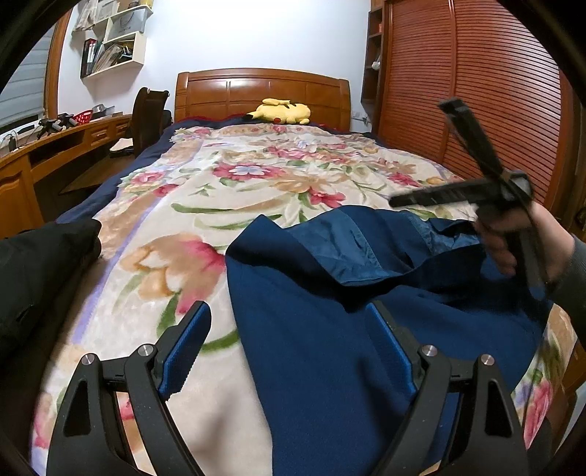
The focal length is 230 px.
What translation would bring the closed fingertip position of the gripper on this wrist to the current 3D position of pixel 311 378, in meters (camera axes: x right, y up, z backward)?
(0.016, -0.054, -0.001)

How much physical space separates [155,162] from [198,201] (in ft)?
1.523

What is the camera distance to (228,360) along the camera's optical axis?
0.164 metres

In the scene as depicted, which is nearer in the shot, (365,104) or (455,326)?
(455,326)

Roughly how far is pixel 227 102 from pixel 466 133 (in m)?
1.681

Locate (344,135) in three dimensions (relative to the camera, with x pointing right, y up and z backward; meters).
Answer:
(0.401, 0.779, -1.427)

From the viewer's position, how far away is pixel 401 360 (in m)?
0.068

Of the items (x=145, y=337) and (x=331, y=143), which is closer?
(x=145, y=337)

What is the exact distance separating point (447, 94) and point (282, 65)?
123.0 cm

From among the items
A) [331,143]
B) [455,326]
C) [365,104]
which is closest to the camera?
[455,326]

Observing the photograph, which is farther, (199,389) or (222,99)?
(222,99)

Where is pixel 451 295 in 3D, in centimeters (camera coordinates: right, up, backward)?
(17.7, -5.4, -19.3)

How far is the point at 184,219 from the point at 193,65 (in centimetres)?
168.7

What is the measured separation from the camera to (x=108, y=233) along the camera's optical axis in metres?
0.296

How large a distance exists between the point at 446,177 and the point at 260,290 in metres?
0.828

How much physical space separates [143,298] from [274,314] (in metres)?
0.148

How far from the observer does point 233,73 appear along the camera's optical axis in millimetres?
1293

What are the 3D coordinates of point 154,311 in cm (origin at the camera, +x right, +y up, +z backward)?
(-13.5, -6.6, -19.4)

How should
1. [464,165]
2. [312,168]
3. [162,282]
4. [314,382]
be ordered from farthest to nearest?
1. [464,165]
2. [312,168]
3. [162,282]
4. [314,382]

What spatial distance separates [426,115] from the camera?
96.6cm

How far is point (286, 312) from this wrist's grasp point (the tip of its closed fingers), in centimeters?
5.2

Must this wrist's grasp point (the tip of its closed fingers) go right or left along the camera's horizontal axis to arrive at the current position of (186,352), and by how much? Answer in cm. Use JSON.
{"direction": "left", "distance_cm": 4.1}

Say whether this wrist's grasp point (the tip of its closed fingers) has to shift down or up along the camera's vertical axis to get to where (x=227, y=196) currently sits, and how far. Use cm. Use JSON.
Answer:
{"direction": "up", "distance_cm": 13.3}

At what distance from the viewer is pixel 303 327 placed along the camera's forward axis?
0.169 meters

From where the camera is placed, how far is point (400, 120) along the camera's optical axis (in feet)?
3.903

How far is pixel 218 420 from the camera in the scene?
11.7 centimetres

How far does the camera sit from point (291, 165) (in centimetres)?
68.1
